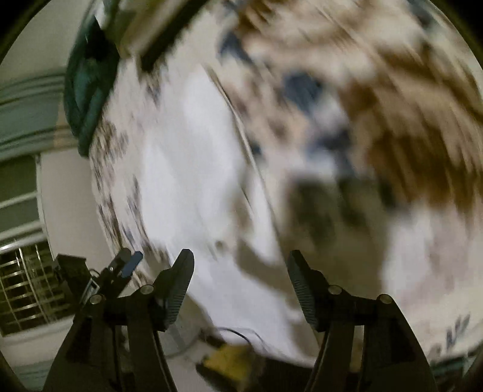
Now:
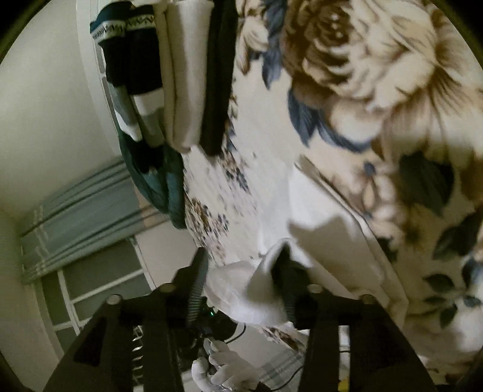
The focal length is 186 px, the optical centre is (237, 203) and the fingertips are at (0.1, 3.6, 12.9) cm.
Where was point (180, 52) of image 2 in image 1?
out of view
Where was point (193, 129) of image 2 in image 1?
[144, 40]
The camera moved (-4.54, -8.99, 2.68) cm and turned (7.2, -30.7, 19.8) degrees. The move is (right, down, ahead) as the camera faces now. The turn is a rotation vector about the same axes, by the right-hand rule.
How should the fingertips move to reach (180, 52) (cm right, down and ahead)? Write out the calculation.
Same point in image 1: out of view, so can't triangulate
Estimated depth: about 17.2 cm
Right of the camera: about -7.5 cm
Down from the camera: about -19.7 cm
From the fingertips = (right, down, depth) - fingertips = (-7.5, -19.7, 17.2) - (0.1, 3.6, 12.9) = (-7.6, -23.3, 4.3) cm
Between the fingers? no
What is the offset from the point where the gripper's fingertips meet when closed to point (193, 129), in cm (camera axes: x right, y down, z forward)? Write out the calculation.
Same point in image 1: (144, 40)
Lens distortion: too large to triangulate
Estimated depth: about 29.4 cm
Right of the camera: about -7.7 cm
Down from the camera: about -12.7 cm
From the fingertips = (right, down, depth) - fingertips = (-7.7, -12.7, 29.4) - (0.1, 3.6, 12.9) = (-7.8, -16.3, 16.5) cm
Between the fingers? no
